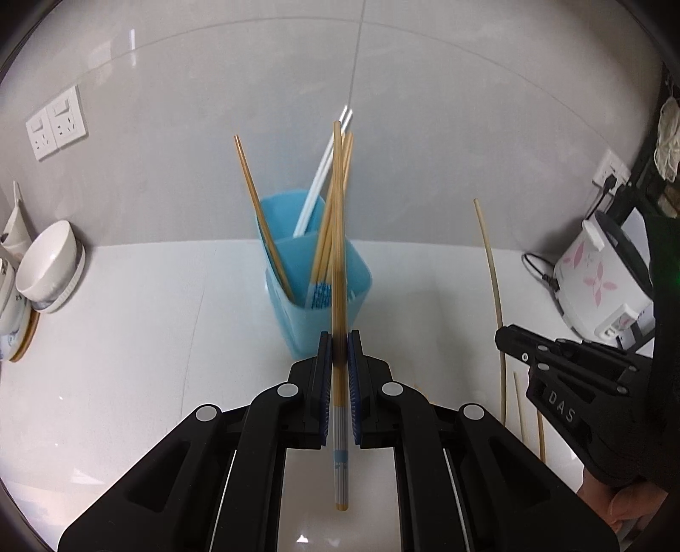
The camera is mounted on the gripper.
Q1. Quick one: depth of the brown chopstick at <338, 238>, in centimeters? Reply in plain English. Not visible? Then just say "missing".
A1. The distance from the camera to the brown chopstick at <338, 238> is 13.8 centimeters.

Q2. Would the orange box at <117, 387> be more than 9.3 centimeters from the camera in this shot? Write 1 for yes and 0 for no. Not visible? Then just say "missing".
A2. missing

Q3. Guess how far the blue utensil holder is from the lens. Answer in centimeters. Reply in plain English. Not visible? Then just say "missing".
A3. Relative to the camera, the blue utensil holder sits at a depth of 23.0 centimeters.

